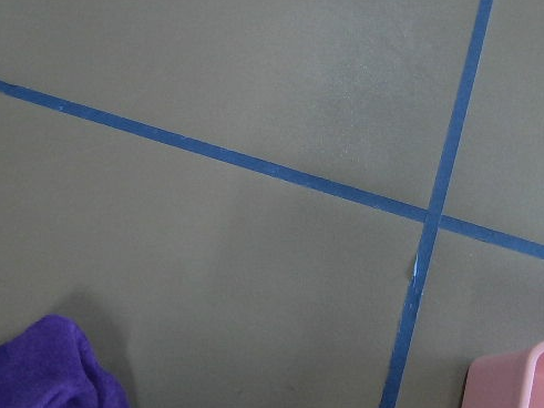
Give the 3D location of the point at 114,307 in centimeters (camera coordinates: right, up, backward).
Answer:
(-10.7, -7.0, -35.4)

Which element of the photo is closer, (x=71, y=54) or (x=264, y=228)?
(x=264, y=228)

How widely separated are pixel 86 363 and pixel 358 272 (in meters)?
0.183

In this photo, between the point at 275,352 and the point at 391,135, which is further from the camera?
the point at 391,135

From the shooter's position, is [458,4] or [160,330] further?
[458,4]

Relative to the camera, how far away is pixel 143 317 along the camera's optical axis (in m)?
0.352

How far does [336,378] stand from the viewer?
0.340 meters

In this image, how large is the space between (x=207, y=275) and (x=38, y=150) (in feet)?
0.521

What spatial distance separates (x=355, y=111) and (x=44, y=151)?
23.4 cm

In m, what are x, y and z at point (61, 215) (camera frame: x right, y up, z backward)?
(-0.151, -0.008, -0.370)

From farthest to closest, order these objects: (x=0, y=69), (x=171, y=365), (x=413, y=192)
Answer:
1. (x=0, y=69)
2. (x=413, y=192)
3. (x=171, y=365)

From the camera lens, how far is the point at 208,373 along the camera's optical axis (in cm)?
34.2

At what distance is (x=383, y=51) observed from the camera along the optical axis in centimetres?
39.9

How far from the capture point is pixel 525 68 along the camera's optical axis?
0.393m

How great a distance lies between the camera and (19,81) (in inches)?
15.62

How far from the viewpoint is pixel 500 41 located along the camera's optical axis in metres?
0.399

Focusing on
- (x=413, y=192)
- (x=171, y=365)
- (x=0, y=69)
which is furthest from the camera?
(x=0, y=69)

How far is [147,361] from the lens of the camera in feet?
1.131

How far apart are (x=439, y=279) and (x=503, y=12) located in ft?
0.738

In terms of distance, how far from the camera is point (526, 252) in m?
0.358

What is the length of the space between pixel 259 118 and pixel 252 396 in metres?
0.196

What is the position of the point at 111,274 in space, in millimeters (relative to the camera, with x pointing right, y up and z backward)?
(-111, -49, -359)

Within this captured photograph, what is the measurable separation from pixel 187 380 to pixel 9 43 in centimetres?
29.4
